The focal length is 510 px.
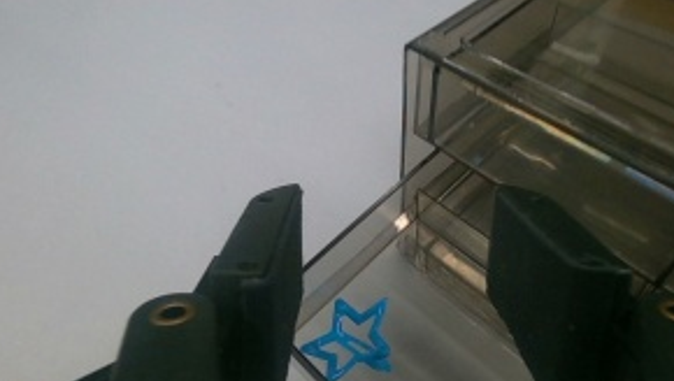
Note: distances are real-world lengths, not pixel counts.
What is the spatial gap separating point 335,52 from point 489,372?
20.4cm

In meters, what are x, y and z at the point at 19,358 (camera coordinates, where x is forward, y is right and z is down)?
(0.196, -0.123, 0.066)

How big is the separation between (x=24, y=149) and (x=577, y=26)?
0.27m

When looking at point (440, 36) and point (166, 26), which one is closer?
point (440, 36)

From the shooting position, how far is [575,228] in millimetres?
79

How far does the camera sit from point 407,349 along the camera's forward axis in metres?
0.19

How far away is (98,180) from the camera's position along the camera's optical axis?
0.26m

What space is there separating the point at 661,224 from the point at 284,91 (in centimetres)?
21.4

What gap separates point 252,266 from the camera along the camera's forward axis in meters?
0.07

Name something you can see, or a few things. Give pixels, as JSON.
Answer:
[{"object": "blue star", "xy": [349, 340]}]

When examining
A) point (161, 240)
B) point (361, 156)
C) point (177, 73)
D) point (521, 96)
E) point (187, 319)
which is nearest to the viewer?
point (187, 319)

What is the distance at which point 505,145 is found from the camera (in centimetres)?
13.0

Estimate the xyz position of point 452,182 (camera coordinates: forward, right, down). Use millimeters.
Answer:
(165, 38, -3)

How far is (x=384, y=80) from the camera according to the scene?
0.29 m

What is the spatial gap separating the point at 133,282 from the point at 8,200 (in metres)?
0.09

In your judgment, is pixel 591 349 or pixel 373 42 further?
pixel 373 42

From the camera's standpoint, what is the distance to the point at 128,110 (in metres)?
0.29

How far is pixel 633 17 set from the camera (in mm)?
180
